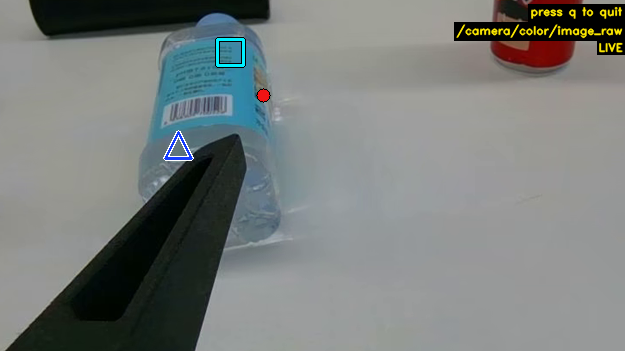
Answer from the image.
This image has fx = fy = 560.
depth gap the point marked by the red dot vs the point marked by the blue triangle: 4.6 centimetres.
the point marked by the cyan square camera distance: 33.7 centimetres.
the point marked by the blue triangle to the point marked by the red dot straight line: 6.9 centimetres.
